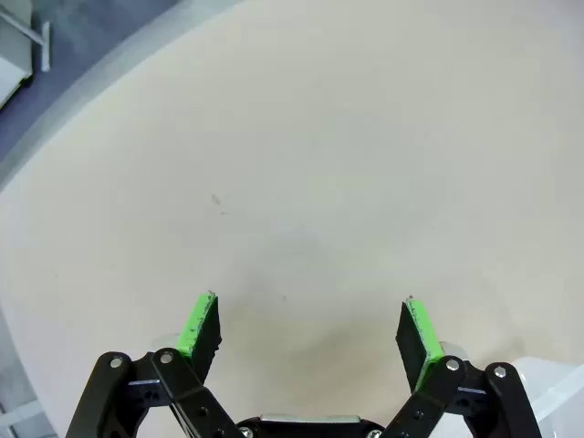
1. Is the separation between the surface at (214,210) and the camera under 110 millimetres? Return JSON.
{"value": false}
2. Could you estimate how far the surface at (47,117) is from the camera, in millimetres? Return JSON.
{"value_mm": 1208}
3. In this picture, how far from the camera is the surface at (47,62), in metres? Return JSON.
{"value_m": 1.234}
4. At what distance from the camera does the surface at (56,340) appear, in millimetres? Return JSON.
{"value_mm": 266}
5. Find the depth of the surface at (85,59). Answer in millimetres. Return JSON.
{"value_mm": 1197}
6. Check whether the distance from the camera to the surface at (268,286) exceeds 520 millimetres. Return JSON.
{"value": false}
